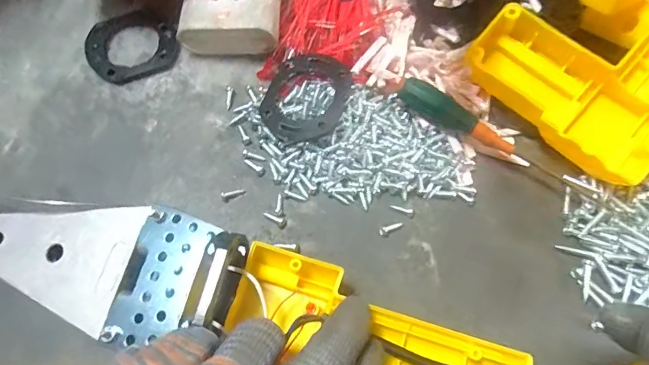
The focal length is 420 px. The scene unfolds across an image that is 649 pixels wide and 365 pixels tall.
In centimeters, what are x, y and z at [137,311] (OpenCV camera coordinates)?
(-8.9, 6.2, 20.2)

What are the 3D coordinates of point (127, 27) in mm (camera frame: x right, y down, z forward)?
(-133, -106, 287)

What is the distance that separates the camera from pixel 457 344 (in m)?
0.206

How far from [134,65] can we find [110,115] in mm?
37

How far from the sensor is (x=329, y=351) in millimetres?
166

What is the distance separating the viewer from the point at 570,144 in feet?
0.776

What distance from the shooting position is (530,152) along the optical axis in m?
0.266

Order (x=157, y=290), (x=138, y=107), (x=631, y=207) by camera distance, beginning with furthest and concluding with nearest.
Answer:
(x=138, y=107)
(x=631, y=207)
(x=157, y=290)

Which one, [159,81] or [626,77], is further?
[159,81]

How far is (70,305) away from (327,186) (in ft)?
0.478

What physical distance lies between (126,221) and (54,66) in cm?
13.2

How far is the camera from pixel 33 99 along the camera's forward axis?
270 mm

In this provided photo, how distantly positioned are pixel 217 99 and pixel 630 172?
0.800ft

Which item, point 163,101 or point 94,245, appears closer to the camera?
point 94,245

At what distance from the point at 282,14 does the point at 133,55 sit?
0.102m

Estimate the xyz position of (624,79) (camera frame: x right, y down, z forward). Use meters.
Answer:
(0.171, -0.059, 0.240)

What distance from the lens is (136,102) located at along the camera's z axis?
270 mm

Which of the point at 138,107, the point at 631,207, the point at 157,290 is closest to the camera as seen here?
the point at 157,290

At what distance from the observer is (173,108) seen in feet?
0.888

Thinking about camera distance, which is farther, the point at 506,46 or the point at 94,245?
the point at 506,46

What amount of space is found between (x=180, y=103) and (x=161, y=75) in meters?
0.025

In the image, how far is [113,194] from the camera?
251mm

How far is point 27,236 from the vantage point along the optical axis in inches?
8.86
